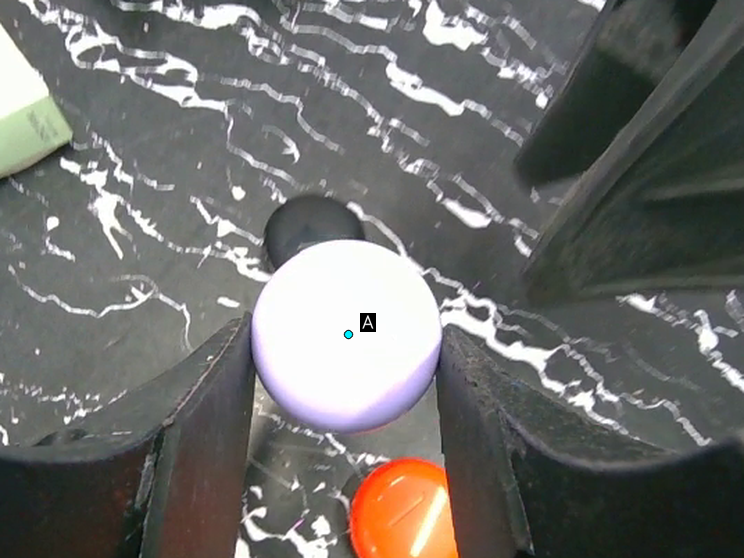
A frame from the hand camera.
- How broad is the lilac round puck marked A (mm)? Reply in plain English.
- The span of the lilac round puck marked A from edge to edge is 47 mm.
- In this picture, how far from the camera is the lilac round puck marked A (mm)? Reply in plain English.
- The depth at the lilac round puck marked A is 132 mm.
